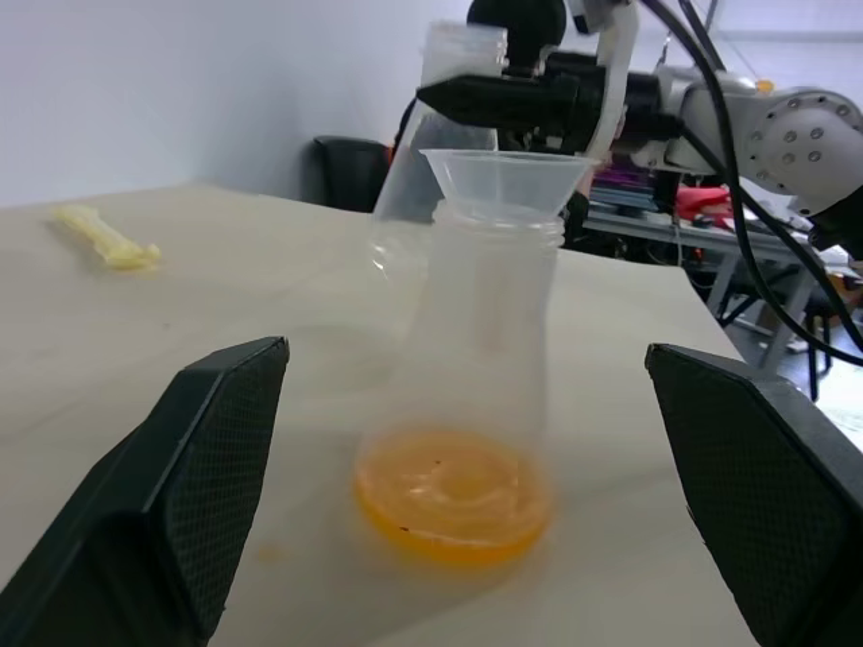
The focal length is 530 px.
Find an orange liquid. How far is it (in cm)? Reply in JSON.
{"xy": [451, 495], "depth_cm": 23.4}
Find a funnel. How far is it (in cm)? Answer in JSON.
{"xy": [531, 192], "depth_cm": 17.4}
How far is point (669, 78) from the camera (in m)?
0.286
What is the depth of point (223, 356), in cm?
8.6
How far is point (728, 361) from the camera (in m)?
0.086
